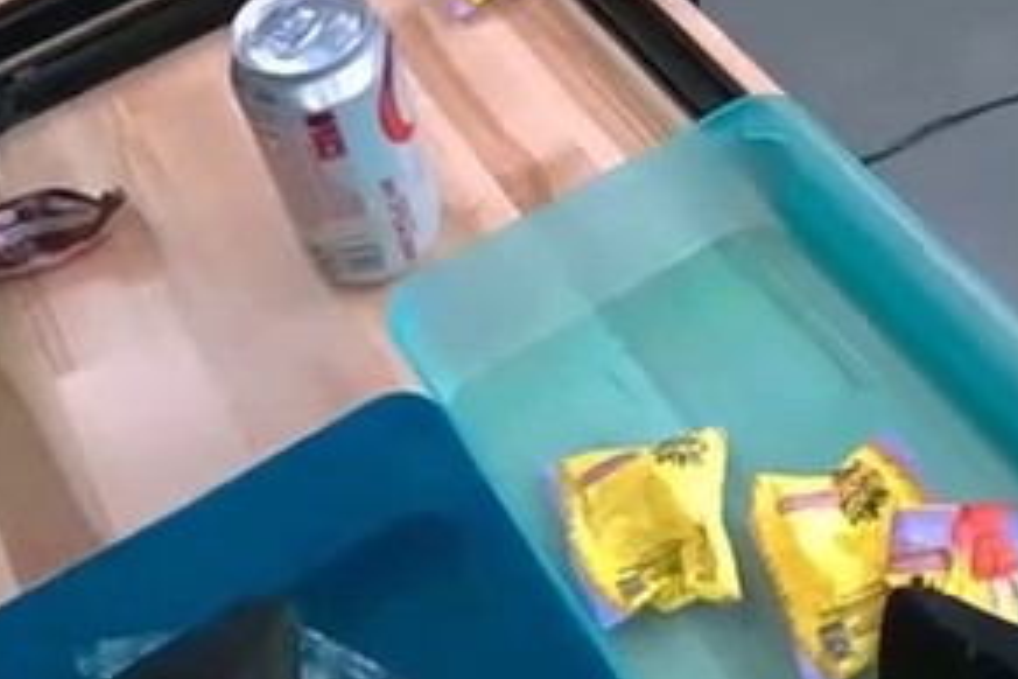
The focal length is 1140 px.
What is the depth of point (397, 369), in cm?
49.2
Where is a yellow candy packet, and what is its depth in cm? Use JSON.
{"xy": [641, 495], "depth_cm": 42.6}
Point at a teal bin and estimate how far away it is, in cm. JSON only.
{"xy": [729, 288], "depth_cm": 48.8}
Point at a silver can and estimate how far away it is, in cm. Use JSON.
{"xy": [316, 75], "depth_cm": 41.5}
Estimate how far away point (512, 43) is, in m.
0.583
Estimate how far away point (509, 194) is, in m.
0.533
